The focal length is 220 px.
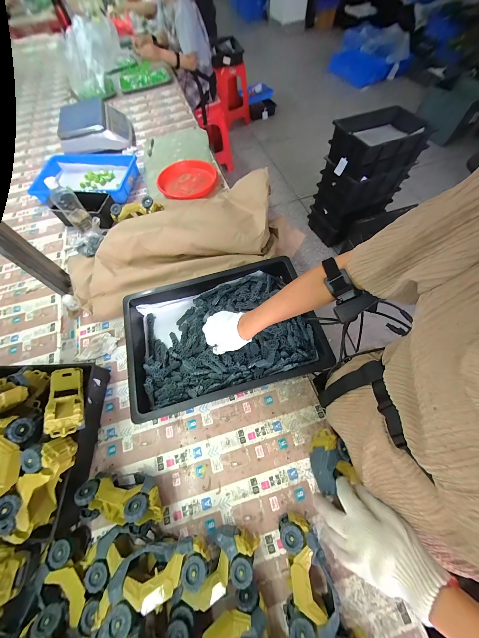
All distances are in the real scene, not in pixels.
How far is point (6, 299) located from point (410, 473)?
100.8 cm

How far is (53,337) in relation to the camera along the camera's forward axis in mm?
615

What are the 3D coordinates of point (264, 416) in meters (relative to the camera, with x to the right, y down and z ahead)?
(0.059, 0.228, 0.519)

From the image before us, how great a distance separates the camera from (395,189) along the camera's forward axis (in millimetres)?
1197

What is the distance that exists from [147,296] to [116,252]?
0.19m

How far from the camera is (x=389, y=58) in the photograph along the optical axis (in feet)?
4.29

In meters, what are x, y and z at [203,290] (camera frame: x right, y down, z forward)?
(-0.099, -0.080, 0.608)

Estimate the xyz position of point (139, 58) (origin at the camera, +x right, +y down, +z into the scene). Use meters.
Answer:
(-0.524, -1.370, 1.163)

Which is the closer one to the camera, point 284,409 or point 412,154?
point 284,409

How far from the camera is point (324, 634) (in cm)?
33.5

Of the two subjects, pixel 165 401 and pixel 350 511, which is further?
pixel 165 401

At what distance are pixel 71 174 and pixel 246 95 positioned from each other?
137.4cm

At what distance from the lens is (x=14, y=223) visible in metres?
0.80

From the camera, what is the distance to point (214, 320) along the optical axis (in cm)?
50.7

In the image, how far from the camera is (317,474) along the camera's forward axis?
420 mm

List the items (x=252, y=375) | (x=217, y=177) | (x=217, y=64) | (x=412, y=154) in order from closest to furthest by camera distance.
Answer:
1. (x=252, y=375)
2. (x=217, y=177)
3. (x=412, y=154)
4. (x=217, y=64)

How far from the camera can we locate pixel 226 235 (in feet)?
2.03

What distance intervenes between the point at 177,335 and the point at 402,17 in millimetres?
2009

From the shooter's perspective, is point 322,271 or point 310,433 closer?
point 322,271

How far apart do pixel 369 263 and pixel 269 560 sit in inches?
21.67

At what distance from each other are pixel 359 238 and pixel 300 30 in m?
1.24

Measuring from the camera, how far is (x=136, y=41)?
111.5cm

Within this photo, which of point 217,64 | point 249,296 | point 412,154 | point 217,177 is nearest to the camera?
point 249,296
